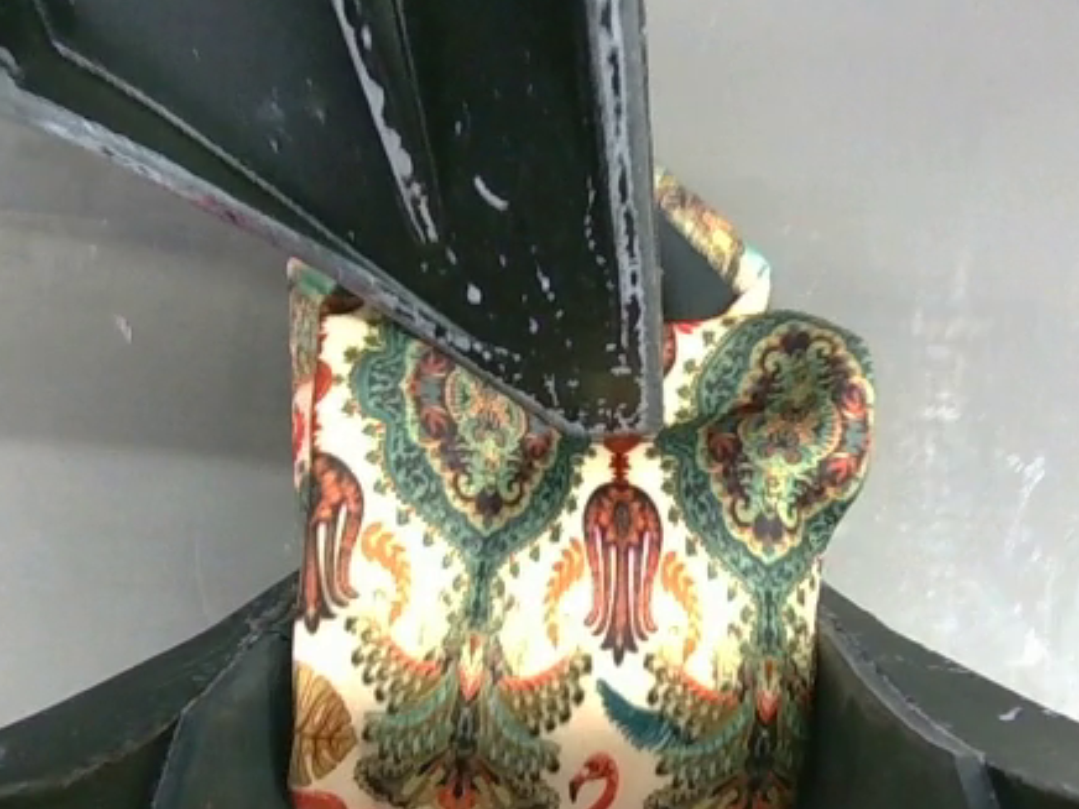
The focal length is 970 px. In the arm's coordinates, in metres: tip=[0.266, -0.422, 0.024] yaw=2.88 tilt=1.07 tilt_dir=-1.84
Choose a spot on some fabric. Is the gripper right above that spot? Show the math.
Fabric: at (555, 639)
Where the gripper would land: (548, 578)
Offset right in the picture ≈ 0.002 m
Offset up in the picture ≈ -0.010 m
Picture right, in the arm's axes = (cos(yaw), sin(yaw)) = (cos(2.88), sin(2.88)) = (-0.966, 0.259)
Picture up, in the arm's axes = (-sin(yaw), cos(yaw)) = (-0.259, -0.966)
Move = offset right · picture right + offset up · picture up = 0.002 · (-0.966, 0.259) + (-0.010) · (-0.259, -0.966) = (0.001, 0.010) m
Target = tip + move = (0.266, -0.422) + (0.001, 0.010) = (0.267, -0.412) m
Length of the move = √(0.001² + 0.010²) = 0.010 m
Lined up (within 0.02 m)? 0.010 < 0.02, so yes
